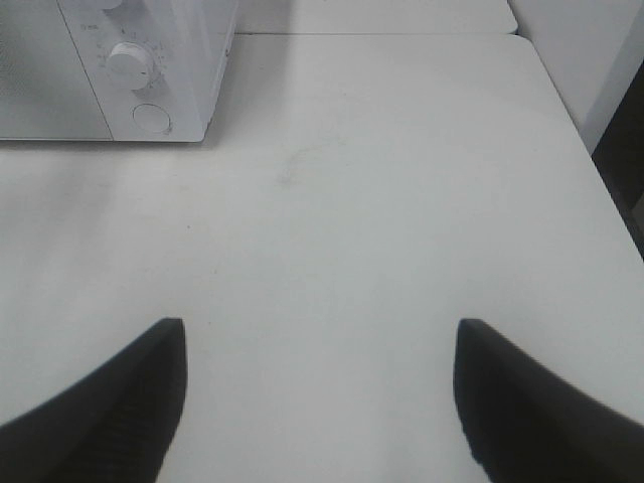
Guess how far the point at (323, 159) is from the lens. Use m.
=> 0.521m
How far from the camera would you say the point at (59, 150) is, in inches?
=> 20.9in
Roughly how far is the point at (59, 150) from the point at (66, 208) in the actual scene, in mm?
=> 90mm
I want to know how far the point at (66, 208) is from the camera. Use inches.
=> 18.7in
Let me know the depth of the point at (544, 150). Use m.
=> 0.532m
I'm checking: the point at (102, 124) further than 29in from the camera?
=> no
